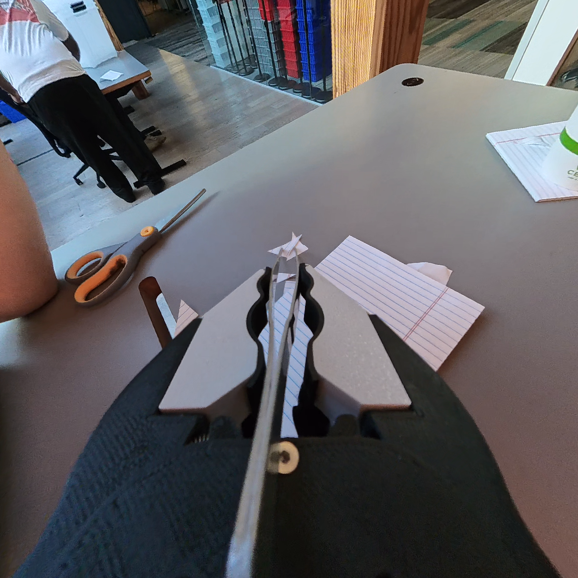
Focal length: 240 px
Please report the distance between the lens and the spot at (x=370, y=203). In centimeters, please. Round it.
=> 28 centimeters
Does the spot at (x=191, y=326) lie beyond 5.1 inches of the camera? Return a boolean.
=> false
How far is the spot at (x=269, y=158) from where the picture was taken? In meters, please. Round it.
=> 0.37 meters
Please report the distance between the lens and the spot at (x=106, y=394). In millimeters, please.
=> 207 millimeters
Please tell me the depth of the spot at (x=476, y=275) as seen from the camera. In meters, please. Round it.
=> 0.21 meters
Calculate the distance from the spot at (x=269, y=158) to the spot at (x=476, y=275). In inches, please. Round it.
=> 12 inches
